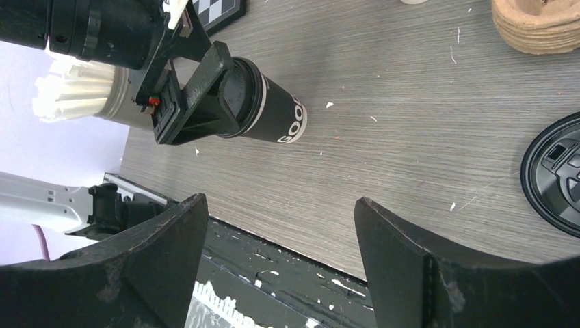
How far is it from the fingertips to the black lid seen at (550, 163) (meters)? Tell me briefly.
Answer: About 0.216 m.
